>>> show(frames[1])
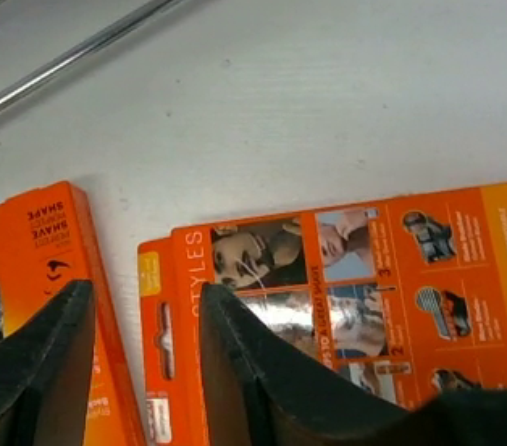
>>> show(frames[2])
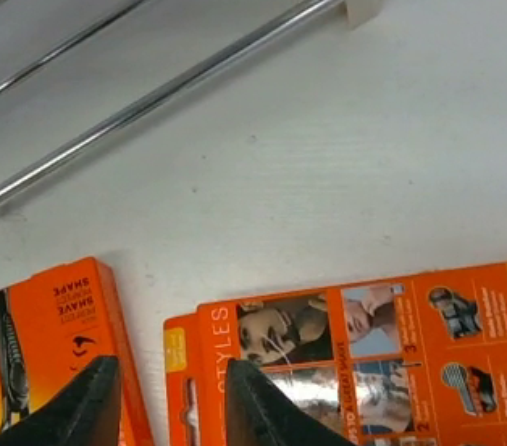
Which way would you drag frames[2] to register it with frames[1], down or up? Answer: Up
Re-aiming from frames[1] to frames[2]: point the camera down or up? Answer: Up
